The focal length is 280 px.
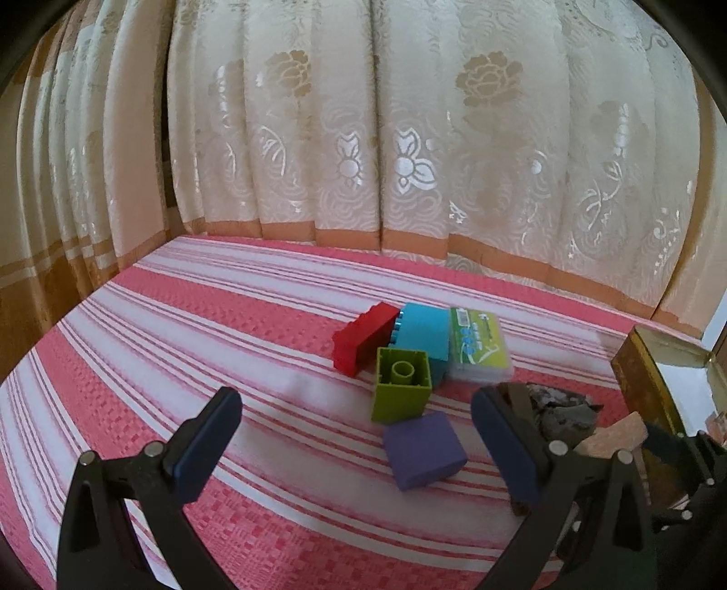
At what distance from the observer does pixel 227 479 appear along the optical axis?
129 mm

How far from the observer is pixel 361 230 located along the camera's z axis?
367mm

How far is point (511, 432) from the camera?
73mm

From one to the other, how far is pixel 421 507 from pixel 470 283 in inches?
10.78

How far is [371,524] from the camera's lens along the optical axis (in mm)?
116

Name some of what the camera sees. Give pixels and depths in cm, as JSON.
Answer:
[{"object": "purple cube", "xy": [423, 449], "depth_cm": 13.6}, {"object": "green block", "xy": [402, 386], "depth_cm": 14.7}]

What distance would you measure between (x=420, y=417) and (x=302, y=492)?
82mm

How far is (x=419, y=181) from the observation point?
300 mm

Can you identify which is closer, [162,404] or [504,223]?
[162,404]

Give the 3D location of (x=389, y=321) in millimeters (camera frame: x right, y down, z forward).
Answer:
(26, 9, 213)

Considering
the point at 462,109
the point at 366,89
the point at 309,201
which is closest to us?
the point at 366,89

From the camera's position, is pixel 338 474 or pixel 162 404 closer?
pixel 338 474

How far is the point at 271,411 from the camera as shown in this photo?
0.174 m

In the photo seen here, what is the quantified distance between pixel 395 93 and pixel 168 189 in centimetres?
45.6

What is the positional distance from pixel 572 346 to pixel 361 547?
0.927 ft

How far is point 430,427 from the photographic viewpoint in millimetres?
149

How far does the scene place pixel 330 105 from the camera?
0.264 metres

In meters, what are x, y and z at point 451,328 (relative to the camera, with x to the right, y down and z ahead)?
(0.078, 0.015, 0.216)
